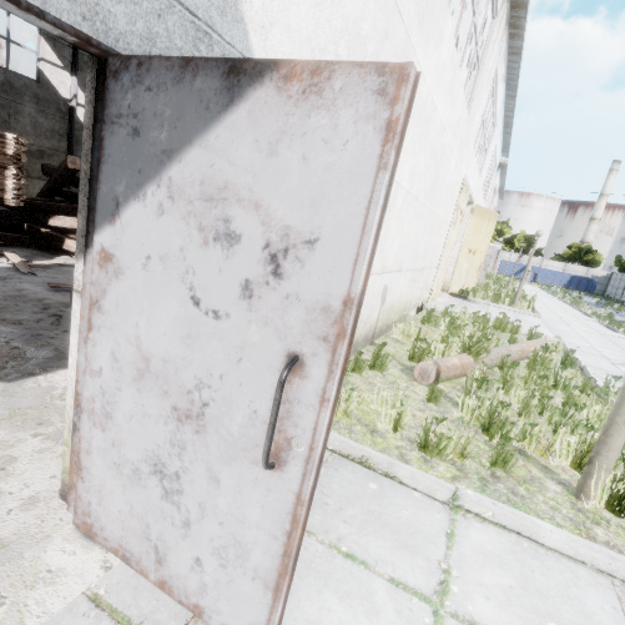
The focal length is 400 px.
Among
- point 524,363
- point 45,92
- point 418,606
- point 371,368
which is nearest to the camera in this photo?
point 418,606

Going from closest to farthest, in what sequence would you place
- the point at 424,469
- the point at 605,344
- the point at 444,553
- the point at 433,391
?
the point at 444,553, the point at 424,469, the point at 433,391, the point at 605,344

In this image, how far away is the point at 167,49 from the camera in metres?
1.76

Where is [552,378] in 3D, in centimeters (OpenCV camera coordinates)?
(386, 108, 665)

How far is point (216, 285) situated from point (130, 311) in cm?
46

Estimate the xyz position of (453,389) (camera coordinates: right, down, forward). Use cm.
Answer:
(196, 109, 569)

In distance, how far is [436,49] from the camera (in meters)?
5.59

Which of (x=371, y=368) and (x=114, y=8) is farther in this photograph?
(x=371, y=368)

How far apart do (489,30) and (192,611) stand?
38.2ft

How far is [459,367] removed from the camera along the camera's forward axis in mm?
6007

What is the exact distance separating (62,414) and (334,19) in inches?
139

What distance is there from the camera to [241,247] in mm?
1366

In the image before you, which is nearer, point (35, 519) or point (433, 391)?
point (35, 519)

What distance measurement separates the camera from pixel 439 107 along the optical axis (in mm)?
6781

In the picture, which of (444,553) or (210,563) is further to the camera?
(444,553)

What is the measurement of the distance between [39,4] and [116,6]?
1.03ft

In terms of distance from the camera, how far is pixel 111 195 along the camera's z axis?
1.58 metres

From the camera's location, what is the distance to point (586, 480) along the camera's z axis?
351 centimetres

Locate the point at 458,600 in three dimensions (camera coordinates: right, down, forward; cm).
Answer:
(80, 160, 220)

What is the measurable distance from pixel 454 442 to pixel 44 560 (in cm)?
325

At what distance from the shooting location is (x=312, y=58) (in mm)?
2845

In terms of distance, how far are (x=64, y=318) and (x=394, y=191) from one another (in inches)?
184

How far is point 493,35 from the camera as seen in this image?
375 inches
